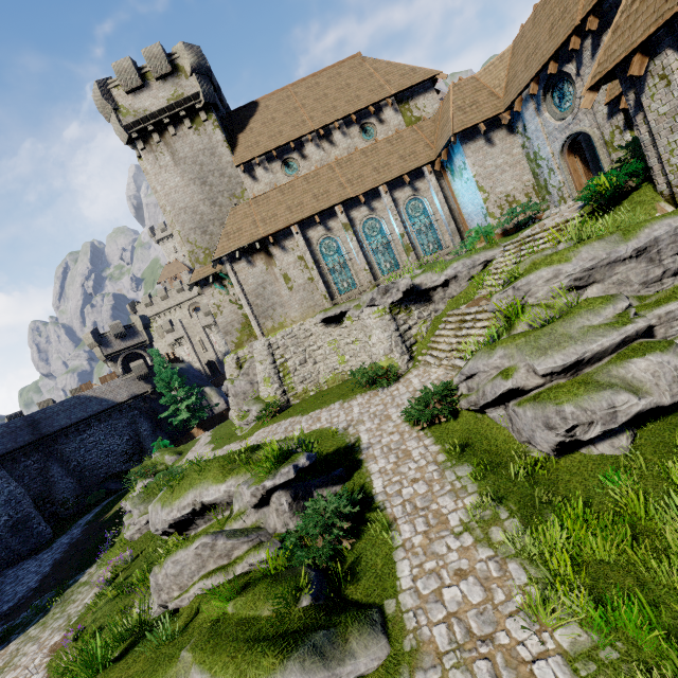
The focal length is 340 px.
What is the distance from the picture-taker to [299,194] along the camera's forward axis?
21.9 m

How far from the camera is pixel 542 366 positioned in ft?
23.5

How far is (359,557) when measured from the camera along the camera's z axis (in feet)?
22.3

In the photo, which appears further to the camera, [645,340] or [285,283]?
[285,283]

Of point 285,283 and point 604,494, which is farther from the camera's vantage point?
point 285,283

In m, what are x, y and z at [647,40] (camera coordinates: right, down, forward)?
(7.44, -7.18, 8.16)

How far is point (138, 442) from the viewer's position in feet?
123

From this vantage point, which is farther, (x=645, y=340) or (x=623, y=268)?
(x=623, y=268)

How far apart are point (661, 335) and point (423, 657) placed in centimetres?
844

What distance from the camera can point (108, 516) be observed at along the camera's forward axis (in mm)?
25469

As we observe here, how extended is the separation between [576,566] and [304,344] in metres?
17.8

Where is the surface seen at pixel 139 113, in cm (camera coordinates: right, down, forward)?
(-1354, -1526, 2298)

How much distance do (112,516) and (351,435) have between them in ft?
77.9

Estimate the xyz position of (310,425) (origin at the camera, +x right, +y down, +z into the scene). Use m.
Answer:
(-1.23, 3.77, 14.81)

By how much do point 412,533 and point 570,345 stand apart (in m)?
5.03

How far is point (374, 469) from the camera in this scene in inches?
376

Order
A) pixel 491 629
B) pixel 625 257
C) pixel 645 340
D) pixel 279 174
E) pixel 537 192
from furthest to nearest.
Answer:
pixel 279 174 → pixel 537 192 → pixel 625 257 → pixel 645 340 → pixel 491 629

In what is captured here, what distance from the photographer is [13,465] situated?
1224 inches

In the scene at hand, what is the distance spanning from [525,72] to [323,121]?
12720mm

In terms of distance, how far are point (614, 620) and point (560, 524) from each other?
77.7 inches

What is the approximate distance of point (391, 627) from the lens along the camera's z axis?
5258 mm

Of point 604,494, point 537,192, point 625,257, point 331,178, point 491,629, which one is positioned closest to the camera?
point 491,629

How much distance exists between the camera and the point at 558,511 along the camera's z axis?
20.4ft
